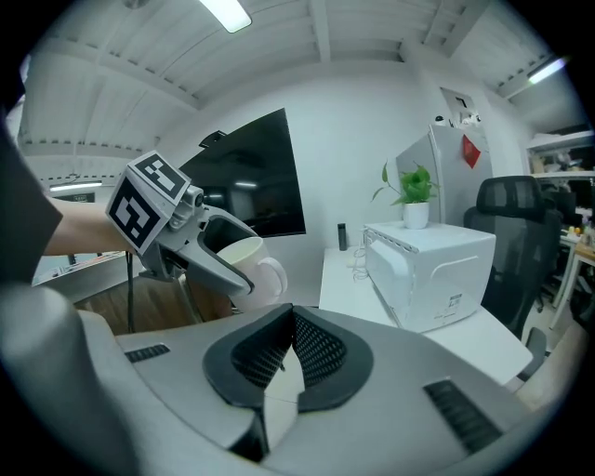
So how far away from us is the spot at (237, 208) in this picture?
A. 83.4 centimeters
B. 49.2 centimeters
A
Which is at a greater distance from the camera, the spot at (189, 188) or the spot at (283, 111)?
A. the spot at (189, 188)
B. the spot at (283, 111)
B
Order the spot at (376, 167) and the spot at (281, 203) by distance to the camera: which is closest?
A. the spot at (376, 167)
B. the spot at (281, 203)
B
Find the distance between the spot at (244, 206) and the camera.
A. 131.6 centimeters
B. 81.3 centimeters
B
Please report the distance between the lens and the spot at (254, 169).
A. 73.9 centimeters
B. 40.9 centimeters
A
